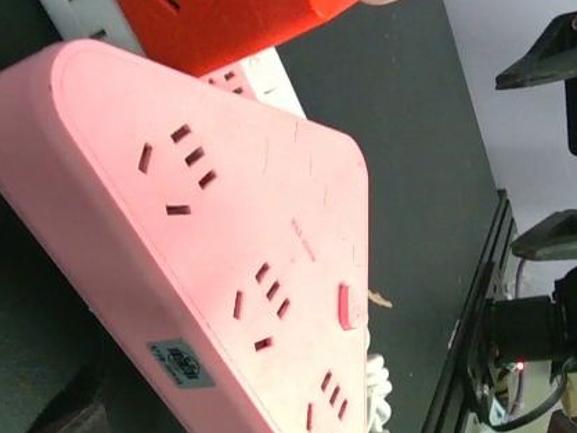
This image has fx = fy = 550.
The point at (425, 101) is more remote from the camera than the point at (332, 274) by 34 centimetres.
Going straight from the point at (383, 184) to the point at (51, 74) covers 30 centimetres.
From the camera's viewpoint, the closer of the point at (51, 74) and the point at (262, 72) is the point at (51, 74).
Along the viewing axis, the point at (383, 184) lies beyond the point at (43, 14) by 21 centimetres.
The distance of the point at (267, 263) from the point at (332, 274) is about 3 centimetres.
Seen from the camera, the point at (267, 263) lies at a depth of 15 centimetres.
